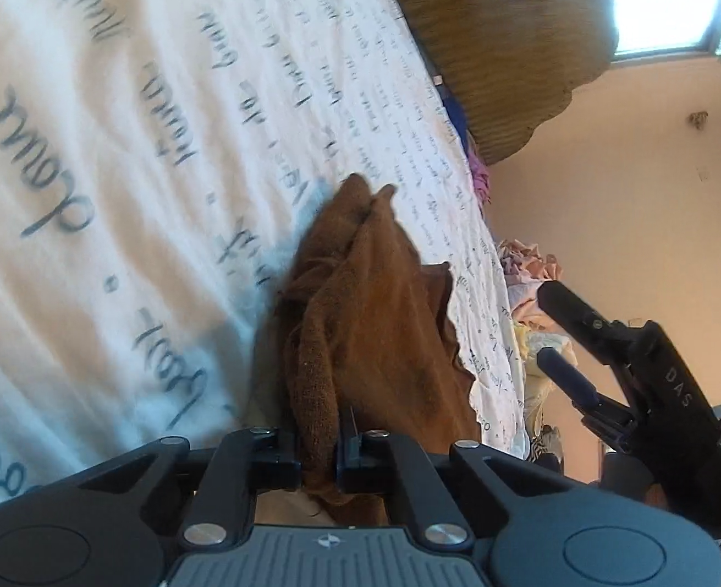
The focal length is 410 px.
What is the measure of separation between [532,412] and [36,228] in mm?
1081

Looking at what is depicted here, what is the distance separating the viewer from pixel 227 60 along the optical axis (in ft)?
0.56

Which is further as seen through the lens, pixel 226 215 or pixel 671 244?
pixel 671 244

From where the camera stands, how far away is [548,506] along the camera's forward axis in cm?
6.3

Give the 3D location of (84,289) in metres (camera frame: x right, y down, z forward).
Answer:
(-0.074, -0.002, 0.093)

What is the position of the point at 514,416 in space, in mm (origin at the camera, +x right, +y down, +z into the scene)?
(288, 220, 696)

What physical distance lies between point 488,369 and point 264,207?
21.54 inches

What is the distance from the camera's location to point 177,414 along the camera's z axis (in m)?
0.12

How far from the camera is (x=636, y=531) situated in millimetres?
52

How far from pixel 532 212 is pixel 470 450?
7.811ft

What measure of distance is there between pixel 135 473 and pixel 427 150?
54.4cm

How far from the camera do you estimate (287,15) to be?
23.7cm

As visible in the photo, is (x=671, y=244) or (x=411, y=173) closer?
(x=411, y=173)

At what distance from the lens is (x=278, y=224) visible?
191 millimetres

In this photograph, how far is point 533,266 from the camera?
121.7 cm

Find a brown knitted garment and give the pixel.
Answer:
(365,335)

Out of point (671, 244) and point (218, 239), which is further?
point (671, 244)

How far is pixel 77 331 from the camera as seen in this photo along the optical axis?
0.09 metres
